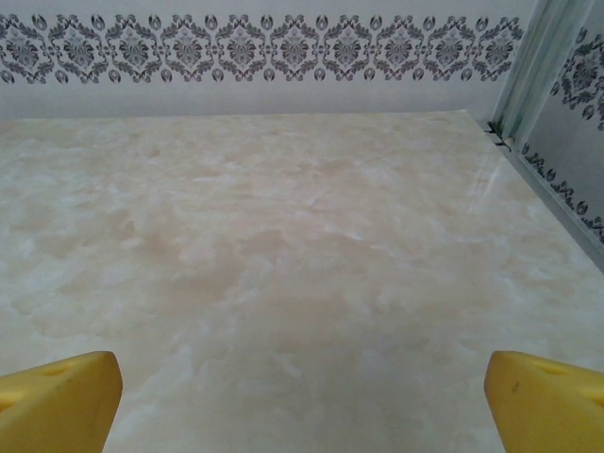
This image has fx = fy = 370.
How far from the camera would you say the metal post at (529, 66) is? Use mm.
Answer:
~428 mm
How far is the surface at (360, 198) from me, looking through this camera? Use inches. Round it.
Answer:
~13 in
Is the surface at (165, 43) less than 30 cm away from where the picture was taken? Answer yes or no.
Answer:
no
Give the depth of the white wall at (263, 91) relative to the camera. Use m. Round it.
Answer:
~0.45 m
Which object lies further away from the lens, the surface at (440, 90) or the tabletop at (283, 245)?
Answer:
the surface at (440, 90)
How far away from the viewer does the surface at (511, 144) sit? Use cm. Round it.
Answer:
~45 cm
